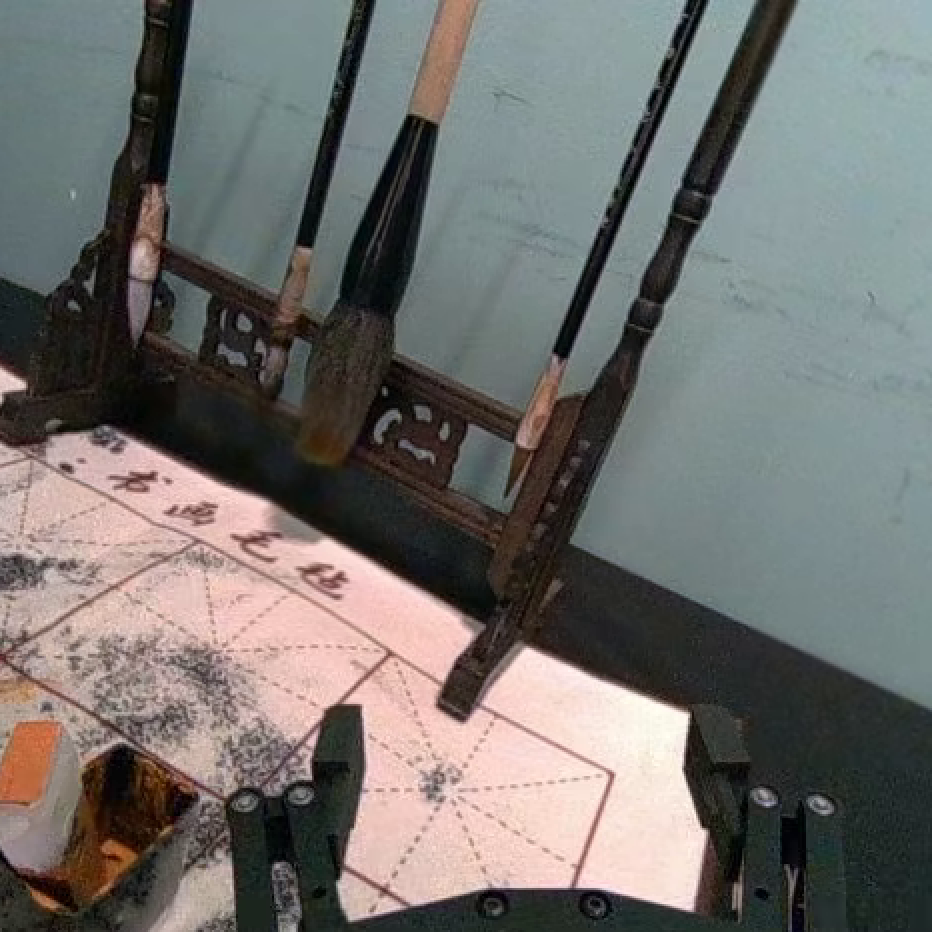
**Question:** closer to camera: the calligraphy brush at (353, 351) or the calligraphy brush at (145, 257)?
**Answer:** calligraphy brush at (353, 351)

